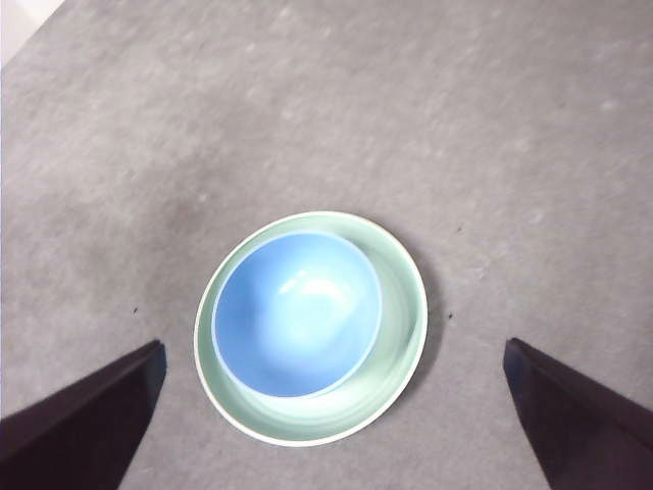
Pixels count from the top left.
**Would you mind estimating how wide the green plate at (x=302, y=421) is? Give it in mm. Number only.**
199

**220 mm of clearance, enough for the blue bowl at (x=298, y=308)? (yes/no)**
yes

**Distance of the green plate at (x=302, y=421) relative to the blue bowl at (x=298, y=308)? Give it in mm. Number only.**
94

